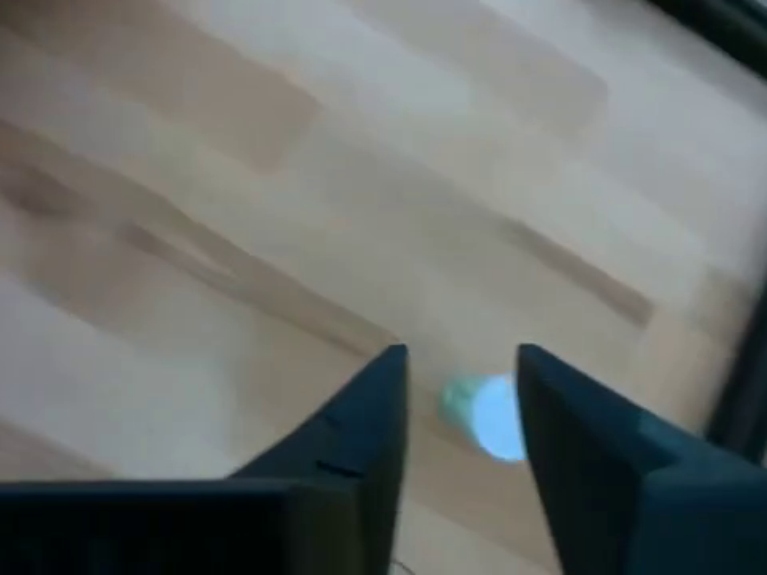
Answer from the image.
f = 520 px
wrist camera: gripper needs up or down to point at the green bottle at (484, 417)? Reply in plain English. In my own camera frame, to point at the green bottle at (484, 417) I have to go down.
Estimate the left/right move needed to align the gripper with the green bottle at (484, 417). Reply in plain English. With respect to the gripper tips, the lateral displacement of the green bottle at (484, 417) is 0.4 inches right.
How far forward must the end effector still travel before its fingertips draw level with the green bottle at (484, 417)? Reply in plain English. Counting only the direction the gripper points, the green bottle at (484, 417) is ahead of the jaw tips by 2.3 inches.
